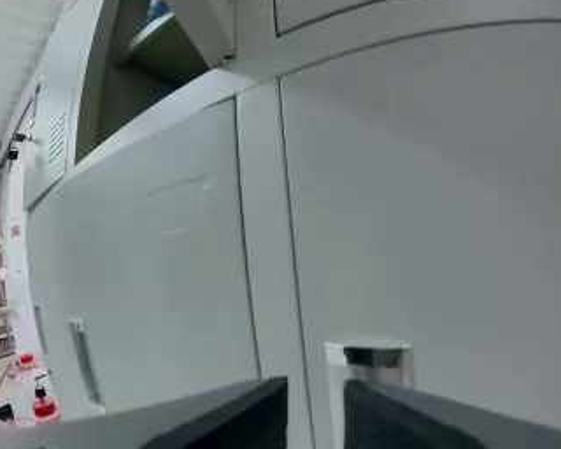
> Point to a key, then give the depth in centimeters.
Not in the image.
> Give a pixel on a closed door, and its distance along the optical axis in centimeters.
507,213, 8.8 cm
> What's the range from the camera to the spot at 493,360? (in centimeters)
8.4 cm.
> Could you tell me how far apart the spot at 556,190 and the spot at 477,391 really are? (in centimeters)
9.8 cm.
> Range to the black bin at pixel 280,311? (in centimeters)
Black bin not visible.
